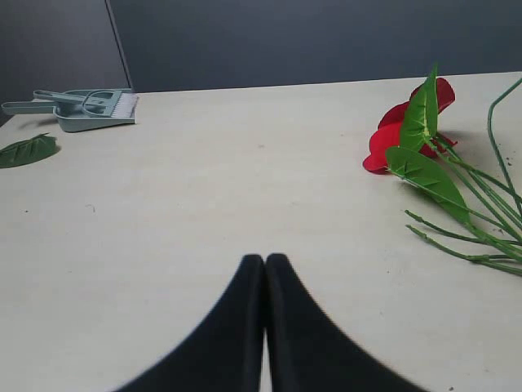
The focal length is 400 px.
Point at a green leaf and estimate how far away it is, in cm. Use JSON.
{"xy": [410, 165], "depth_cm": 38.4}
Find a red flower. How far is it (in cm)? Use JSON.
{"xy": [385, 138], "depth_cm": 44.0}
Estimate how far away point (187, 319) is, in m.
0.298
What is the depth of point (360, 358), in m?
0.067
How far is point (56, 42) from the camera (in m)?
0.847
